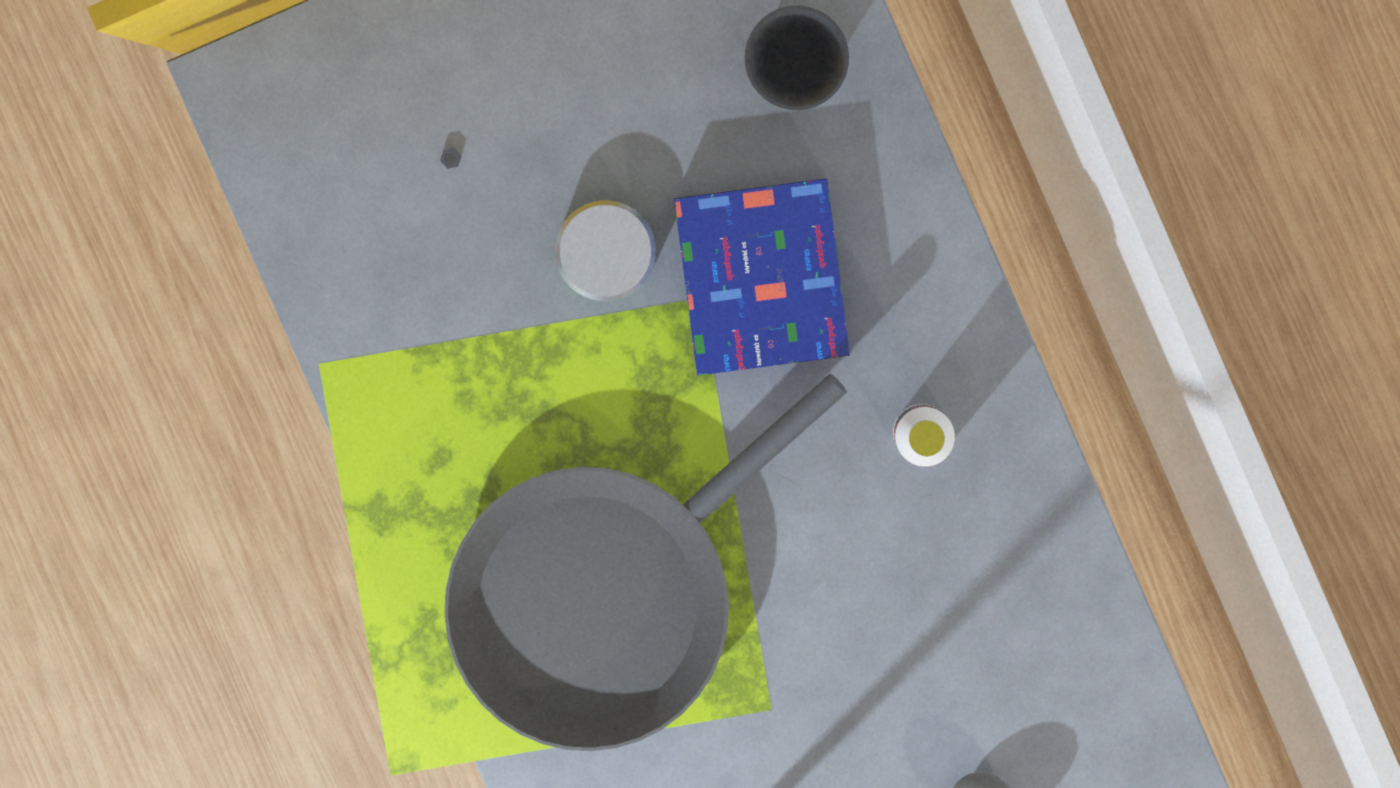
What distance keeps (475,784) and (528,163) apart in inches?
41.19

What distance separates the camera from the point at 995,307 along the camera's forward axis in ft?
16.108

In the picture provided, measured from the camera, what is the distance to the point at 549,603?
4.915 meters

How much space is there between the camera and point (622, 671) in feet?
16.130

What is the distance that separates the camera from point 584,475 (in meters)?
4.877

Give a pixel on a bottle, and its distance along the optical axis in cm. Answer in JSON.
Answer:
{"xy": [923, 435], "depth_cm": 479.2}

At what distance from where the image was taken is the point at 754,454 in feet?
15.930

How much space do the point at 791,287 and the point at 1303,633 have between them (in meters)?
0.519

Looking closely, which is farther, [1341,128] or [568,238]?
[1341,128]

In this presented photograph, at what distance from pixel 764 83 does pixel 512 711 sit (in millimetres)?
571

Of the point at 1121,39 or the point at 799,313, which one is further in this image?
the point at 1121,39

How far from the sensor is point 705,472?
16.125 feet

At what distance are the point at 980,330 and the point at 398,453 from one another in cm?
50.5

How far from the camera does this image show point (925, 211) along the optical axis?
4907mm

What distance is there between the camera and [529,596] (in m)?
4.915

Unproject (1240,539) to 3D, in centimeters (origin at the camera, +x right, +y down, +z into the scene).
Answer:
(47.2, 12.7, 505.0)

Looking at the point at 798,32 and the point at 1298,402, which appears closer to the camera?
the point at 798,32

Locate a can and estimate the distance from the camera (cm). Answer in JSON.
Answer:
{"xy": [605, 250], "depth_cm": 487.4}

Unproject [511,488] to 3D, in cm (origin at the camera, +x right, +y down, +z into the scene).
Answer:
(-15.9, 8.0, 487.1)
